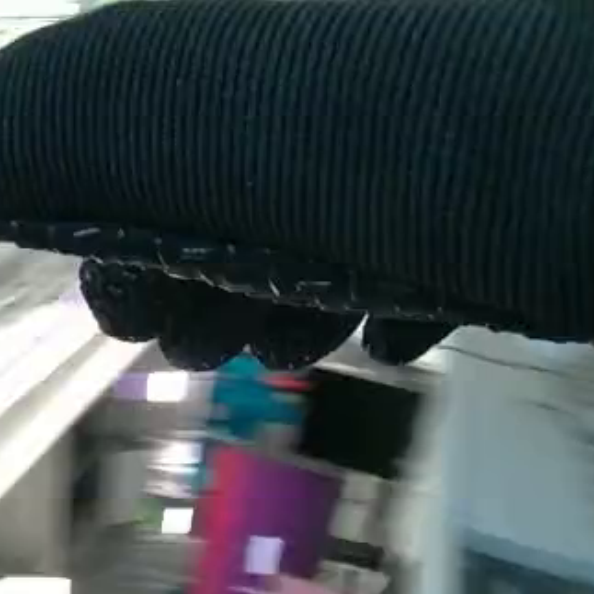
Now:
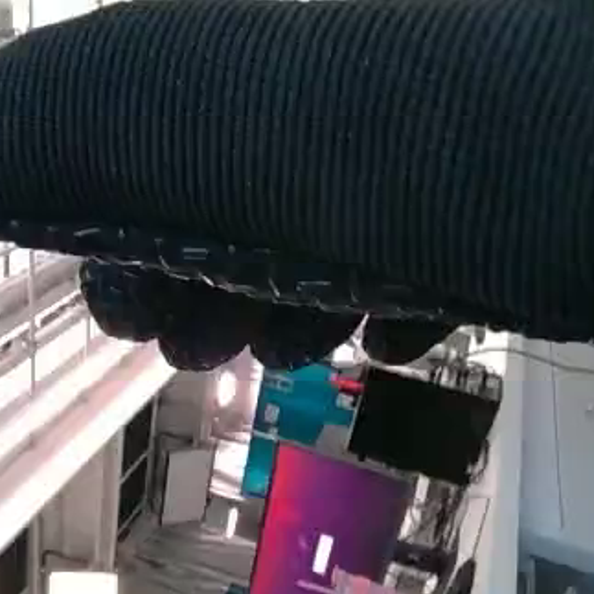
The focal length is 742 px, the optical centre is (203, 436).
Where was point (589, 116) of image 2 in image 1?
on the gripper
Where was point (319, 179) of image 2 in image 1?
on the gripper
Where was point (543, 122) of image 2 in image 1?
on the gripper
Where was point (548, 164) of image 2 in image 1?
on the gripper
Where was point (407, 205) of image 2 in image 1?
on the gripper
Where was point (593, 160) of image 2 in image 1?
on the gripper
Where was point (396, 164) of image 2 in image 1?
on the gripper
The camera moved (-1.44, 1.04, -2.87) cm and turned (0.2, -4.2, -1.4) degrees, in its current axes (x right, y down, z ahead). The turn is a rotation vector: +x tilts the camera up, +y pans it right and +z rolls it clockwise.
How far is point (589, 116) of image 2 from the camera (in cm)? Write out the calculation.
In image 1: it moves with the camera, so can't triangulate
Depth by eye: about 5.4 cm
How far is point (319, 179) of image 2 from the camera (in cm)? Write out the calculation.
In image 1: it moves with the camera, so can't triangulate
Depth by eye: about 6.2 cm
